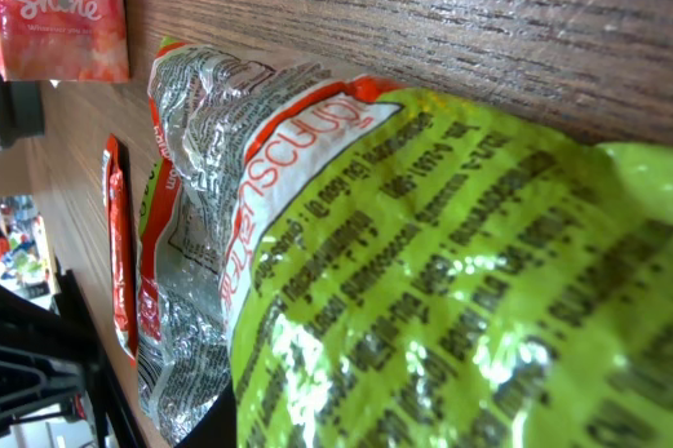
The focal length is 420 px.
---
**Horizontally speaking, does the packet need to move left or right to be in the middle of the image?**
right

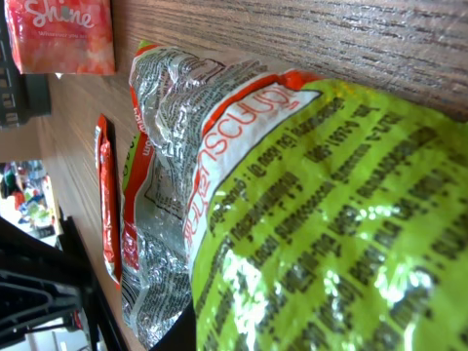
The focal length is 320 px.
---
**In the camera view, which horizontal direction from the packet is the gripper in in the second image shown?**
right

